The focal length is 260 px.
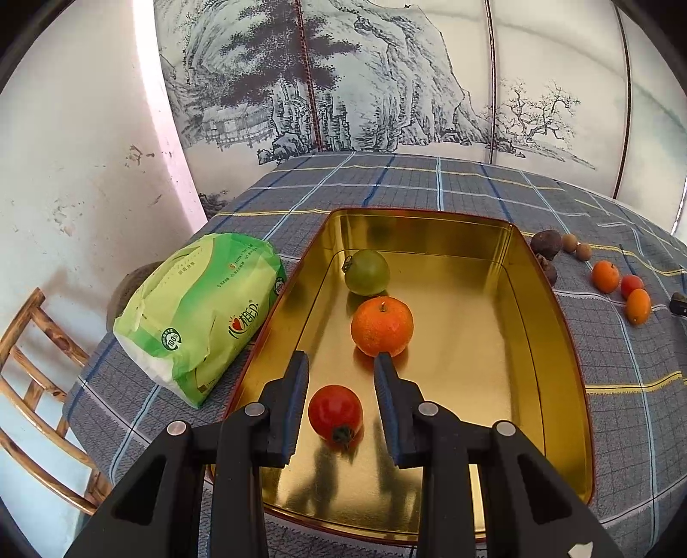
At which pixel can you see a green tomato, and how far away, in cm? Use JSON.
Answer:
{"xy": [367, 273], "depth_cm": 20.1}

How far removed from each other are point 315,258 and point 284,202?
23.2 centimetres

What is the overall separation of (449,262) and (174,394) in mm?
270

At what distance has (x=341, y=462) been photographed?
0.417 feet

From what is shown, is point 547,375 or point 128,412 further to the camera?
point 128,412

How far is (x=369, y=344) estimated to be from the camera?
16.0 centimetres

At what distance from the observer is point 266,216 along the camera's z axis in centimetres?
36.7

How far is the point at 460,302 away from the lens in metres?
0.20

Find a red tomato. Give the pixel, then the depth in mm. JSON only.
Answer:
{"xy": [335, 412], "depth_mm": 121}

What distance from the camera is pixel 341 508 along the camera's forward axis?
10.6 cm

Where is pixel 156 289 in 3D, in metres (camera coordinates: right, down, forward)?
(-0.133, -0.001, 0.156)

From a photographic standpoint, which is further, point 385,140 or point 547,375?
point 385,140

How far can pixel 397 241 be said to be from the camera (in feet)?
0.83

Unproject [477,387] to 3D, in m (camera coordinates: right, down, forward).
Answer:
(0.089, 0.063, 0.150)

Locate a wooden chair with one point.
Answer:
[30, 386]

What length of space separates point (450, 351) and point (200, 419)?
18.3cm

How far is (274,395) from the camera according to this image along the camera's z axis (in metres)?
0.09

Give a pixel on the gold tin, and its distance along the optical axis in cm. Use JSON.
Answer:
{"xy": [554, 344], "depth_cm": 12.5}

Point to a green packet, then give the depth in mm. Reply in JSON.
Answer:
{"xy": [193, 313], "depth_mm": 156}

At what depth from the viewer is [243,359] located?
7.32 inches

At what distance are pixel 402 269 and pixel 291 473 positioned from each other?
193 mm

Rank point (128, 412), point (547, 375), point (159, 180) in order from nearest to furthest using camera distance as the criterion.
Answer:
point (547, 375), point (128, 412), point (159, 180)
